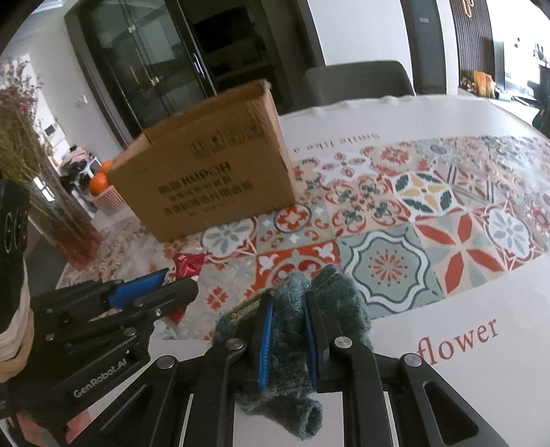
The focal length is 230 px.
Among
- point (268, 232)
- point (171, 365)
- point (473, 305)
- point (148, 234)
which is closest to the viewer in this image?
point (171, 365)

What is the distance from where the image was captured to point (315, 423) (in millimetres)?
78

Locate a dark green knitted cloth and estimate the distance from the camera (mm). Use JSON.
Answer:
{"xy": [294, 341], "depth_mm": 96}

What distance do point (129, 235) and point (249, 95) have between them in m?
0.358

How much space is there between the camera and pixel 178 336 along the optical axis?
0.217 m

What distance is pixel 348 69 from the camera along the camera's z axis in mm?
582

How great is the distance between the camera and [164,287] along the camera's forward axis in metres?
0.130

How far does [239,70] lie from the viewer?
2.648m

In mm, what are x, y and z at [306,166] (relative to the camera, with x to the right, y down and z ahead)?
(52, -97, 373)

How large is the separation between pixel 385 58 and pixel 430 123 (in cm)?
112.1

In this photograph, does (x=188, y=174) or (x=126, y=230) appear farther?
(x=126, y=230)

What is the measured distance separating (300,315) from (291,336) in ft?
0.037

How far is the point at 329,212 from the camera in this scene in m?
0.280

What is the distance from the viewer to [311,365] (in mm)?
67

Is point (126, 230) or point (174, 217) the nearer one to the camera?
point (174, 217)

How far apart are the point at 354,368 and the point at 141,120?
1943mm

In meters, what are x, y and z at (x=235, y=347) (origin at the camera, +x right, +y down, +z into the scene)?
(-0.015, 0.044, 0.073)

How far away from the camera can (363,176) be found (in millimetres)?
311

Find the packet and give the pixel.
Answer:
[187, 263]
